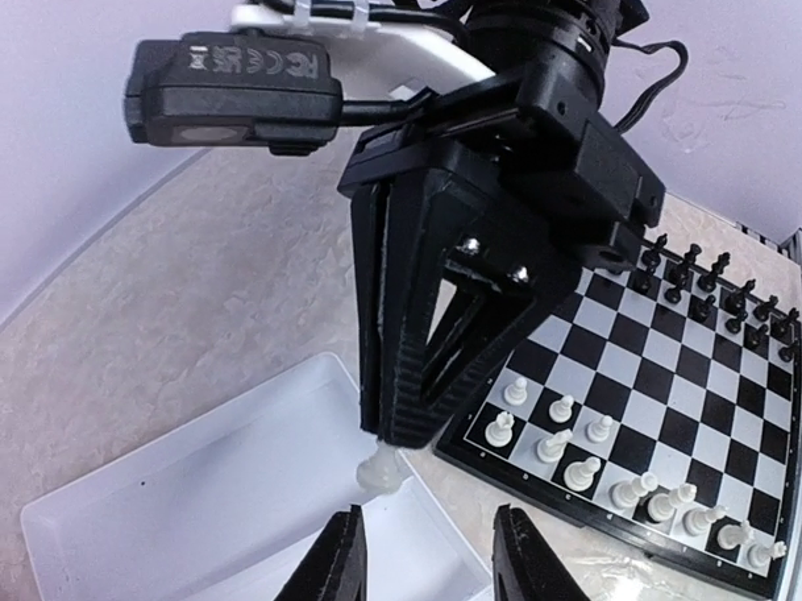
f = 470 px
To face the white tray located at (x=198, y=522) head-on, the hand should translate 15.0cm to the left and 16.1cm down.
Along the tool axis, the white pawn located at (x=577, y=472) sits beyond the tool tip by 13.3cm.
Seen from the camera, the white tray lies at a depth of 26.0cm.
The TCP must translate sideways to align with the board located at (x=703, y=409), by 21.9cm to the right.
The sideways correction needed to align the end effector with the white pawn located at (x=577, y=472) is 9.8cm to the right.
In the pointing direction, the distance still to close between the jaws and the board is 17.8cm.
